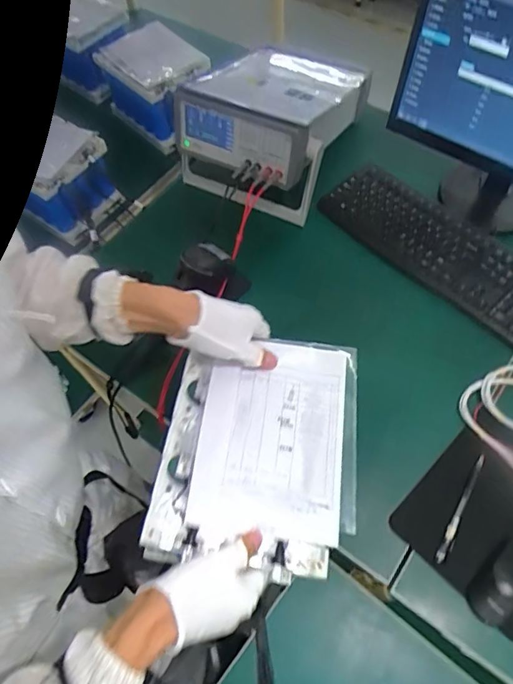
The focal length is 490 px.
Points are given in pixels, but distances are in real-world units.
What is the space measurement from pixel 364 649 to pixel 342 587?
0.263 ft

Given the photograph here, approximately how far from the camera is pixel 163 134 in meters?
1.21

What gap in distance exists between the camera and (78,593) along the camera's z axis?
1.751ft

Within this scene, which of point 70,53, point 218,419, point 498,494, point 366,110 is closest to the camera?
point 218,419

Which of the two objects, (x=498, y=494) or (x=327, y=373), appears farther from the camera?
(x=498, y=494)

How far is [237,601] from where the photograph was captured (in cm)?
42.4

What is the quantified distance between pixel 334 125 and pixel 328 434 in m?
0.82

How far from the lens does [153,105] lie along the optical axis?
3.835ft

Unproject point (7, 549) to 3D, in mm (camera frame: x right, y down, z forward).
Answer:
(-171, 142, 333)

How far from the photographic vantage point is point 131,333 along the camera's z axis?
1.725 ft

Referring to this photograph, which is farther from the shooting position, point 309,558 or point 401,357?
point 401,357

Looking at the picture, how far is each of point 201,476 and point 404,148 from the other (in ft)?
2.50

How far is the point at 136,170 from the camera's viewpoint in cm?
132.3

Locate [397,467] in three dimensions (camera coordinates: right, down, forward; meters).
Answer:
(0.202, 0.181, 0.697)

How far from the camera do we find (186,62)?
1.10 m

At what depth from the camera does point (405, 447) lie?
2.336 feet

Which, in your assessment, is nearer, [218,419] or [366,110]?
[218,419]

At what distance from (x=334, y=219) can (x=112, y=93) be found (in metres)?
0.74

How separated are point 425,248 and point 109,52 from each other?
0.91 metres

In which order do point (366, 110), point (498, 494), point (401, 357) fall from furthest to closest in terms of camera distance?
point (366, 110) > point (401, 357) > point (498, 494)

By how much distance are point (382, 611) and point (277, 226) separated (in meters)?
0.66

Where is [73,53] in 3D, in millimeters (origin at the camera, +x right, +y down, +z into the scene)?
(-488, -769, 1294)

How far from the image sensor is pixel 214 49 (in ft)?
4.62
